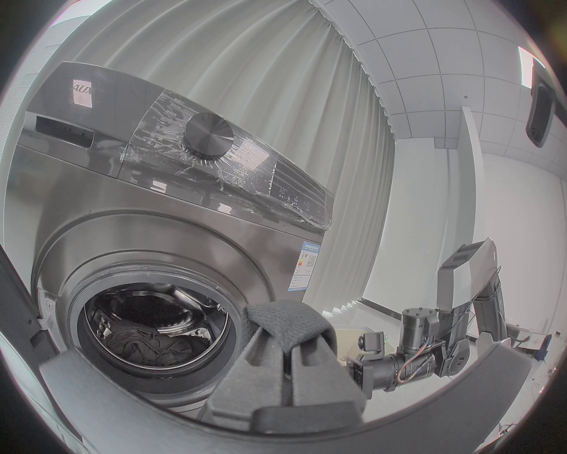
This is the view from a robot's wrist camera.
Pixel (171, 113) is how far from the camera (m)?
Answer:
0.13 m
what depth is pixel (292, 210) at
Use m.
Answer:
0.26 m
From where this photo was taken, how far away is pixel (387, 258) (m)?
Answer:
2.02 m
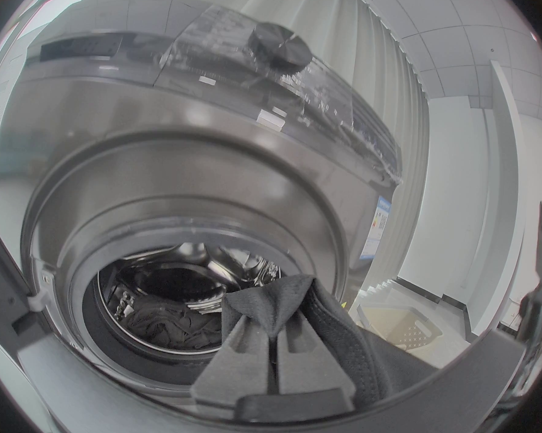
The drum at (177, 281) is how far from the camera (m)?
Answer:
0.41 m
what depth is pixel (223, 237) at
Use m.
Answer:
0.13 m
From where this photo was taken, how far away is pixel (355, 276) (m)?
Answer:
0.25 m
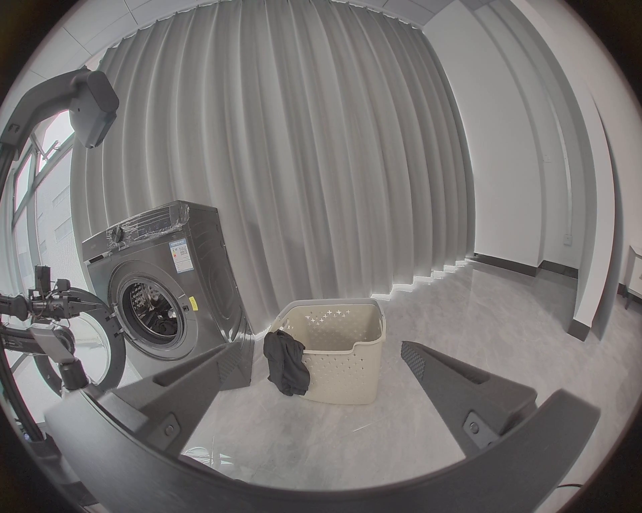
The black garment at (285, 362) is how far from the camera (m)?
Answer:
0.46 m
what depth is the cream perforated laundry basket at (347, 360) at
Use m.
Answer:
0.46 m
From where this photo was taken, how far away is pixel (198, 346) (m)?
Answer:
0.55 m
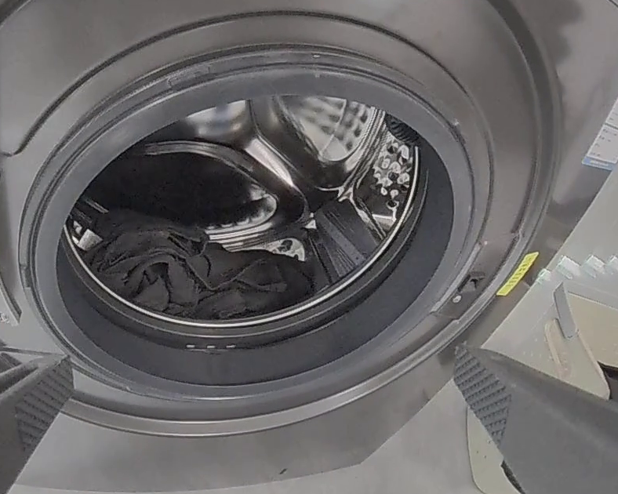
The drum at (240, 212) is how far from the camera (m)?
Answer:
0.62 m
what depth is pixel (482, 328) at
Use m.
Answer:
0.43 m
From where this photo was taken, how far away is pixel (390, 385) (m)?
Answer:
0.45 m
